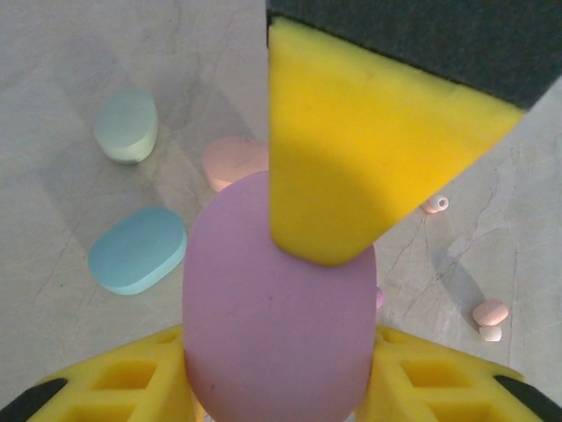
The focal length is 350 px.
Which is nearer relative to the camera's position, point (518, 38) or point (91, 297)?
point (518, 38)

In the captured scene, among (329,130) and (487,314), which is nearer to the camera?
(329,130)

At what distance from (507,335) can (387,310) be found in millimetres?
80

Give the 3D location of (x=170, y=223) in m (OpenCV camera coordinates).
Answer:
(-0.065, 0.007, 0.214)

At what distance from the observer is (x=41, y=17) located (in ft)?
1.087

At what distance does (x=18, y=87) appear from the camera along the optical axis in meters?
0.288

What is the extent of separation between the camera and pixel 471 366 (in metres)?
0.063

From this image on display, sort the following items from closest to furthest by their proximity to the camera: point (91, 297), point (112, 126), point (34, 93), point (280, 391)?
point (280, 391)
point (91, 297)
point (112, 126)
point (34, 93)

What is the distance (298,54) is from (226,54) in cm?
31.4

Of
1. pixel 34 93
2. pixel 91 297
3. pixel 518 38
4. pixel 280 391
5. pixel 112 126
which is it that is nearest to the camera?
pixel 518 38

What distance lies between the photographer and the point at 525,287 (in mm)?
238

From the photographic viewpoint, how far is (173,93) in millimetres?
297

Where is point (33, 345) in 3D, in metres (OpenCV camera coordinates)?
(-0.140, 0.077, 0.198)

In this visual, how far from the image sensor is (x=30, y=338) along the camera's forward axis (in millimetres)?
199

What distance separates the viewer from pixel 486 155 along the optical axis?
292 mm

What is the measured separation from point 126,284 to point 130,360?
0.139m

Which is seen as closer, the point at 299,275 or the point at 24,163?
the point at 299,275

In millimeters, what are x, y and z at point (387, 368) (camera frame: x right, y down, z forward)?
(21, 29, 63)

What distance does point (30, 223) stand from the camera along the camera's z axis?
23.2 cm

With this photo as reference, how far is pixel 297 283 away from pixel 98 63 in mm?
326

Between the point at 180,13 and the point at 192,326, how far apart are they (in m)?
0.369

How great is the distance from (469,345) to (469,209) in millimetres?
102

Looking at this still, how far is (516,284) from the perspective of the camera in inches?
9.39
